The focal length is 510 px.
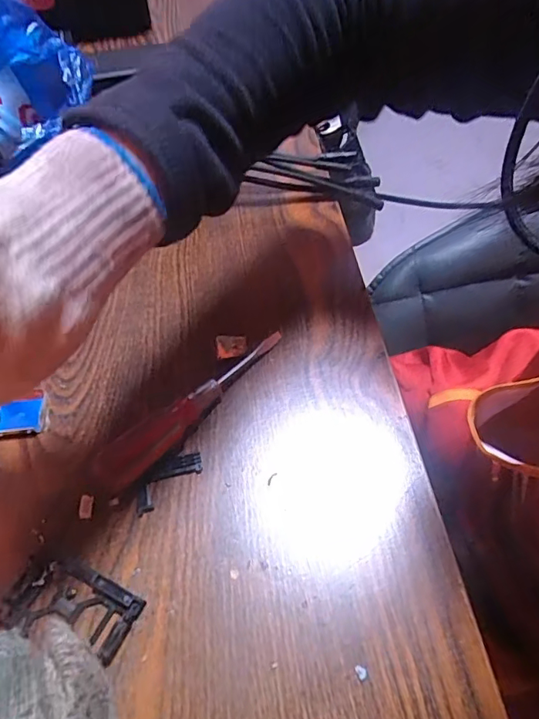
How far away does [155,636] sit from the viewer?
0.243m

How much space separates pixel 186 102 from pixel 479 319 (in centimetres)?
52.6

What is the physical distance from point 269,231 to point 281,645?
292mm

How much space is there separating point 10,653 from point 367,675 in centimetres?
15.2

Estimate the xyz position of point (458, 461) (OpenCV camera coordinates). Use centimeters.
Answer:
(16.2, 8.7, 42.8)

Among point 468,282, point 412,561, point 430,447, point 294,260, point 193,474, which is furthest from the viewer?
point 468,282

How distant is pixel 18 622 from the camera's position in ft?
0.811

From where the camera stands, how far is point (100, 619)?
24.7 centimetres

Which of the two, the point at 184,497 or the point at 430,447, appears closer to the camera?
the point at 184,497

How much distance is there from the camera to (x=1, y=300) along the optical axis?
0.558ft

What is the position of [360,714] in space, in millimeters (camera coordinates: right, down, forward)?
(40, 156, 221)

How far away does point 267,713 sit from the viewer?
22.3 cm

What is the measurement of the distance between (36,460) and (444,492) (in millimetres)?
315

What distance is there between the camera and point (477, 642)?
0.236m

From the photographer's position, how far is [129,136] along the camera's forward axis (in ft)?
0.631

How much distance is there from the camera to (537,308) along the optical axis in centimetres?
62.3

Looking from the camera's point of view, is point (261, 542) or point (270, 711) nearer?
point (270, 711)

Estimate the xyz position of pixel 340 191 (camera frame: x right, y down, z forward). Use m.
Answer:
(0.060, -0.140, 0.422)

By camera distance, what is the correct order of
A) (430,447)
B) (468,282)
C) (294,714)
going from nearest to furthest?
(294,714) → (430,447) → (468,282)

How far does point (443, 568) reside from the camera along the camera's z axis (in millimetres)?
255

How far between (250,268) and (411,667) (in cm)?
27.7

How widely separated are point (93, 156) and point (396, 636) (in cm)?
24.6

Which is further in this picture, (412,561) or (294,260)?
(294,260)
